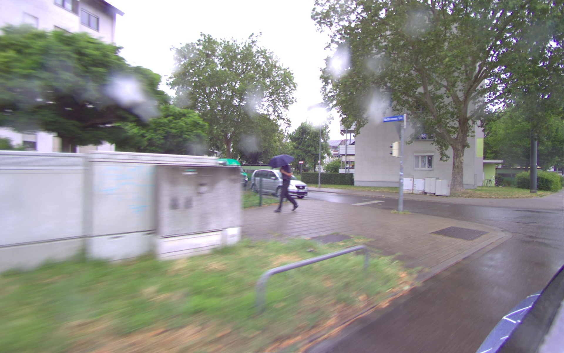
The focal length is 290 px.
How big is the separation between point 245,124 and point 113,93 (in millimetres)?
30240

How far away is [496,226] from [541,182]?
84.1ft

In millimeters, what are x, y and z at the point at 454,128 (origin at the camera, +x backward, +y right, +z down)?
(-22733, 13769, -3314)

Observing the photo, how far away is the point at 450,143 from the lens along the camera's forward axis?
22928 mm

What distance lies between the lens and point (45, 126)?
24.4ft

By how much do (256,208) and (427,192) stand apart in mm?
14841

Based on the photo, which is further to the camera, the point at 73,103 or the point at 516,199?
the point at 516,199

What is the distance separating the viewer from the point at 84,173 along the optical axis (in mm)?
4277

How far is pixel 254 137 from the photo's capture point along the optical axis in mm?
36755

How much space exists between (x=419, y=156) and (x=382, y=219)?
21987 millimetres

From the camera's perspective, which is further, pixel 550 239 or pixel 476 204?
pixel 476 204

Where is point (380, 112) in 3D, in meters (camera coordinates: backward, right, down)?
(-29.35, 10.30, -5.88)

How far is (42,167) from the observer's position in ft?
13.0

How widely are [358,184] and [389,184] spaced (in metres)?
3.00

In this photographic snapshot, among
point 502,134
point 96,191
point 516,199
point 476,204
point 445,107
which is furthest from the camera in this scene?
point 502,134

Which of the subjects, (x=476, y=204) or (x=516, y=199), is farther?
(x=516, y=199)

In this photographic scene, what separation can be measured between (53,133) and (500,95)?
18713 mm

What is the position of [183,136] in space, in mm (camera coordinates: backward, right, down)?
(-16765, -5430, -1999)

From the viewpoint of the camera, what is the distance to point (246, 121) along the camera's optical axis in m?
38.3

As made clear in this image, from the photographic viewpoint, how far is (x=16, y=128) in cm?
720

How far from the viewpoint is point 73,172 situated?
4197 mm

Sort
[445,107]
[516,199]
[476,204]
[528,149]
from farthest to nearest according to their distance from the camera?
1. [528,149]
2. [445,107]
3. [516,199]
4. [476,204]

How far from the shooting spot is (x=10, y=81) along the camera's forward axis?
6.72 meters
